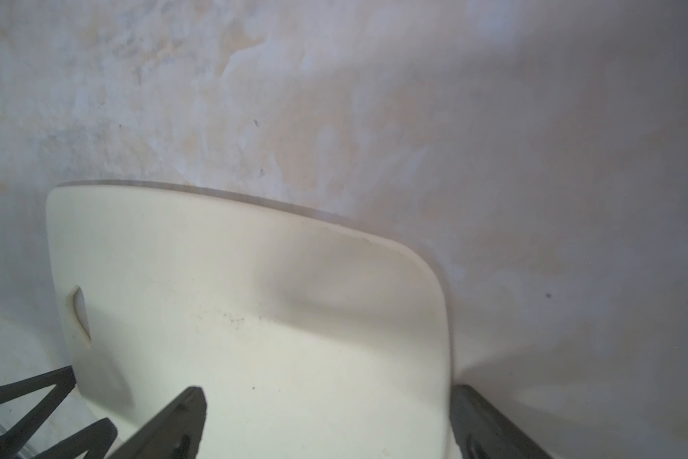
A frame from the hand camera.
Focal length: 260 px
**Question:** Is the cutting board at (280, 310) leftward or rightward of the gripper?
[A] left
[B] right
**Answer:** [A] left

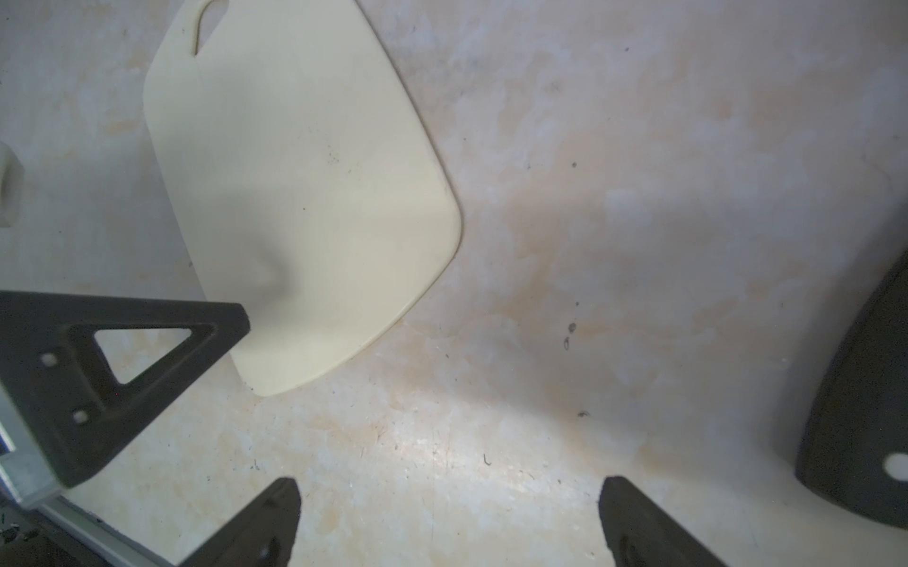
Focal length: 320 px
**Question:** Is the cutting board at (313, 201) leftward or rightward of the gripper?
[A] right
[B] left
**Answer:** [B] left

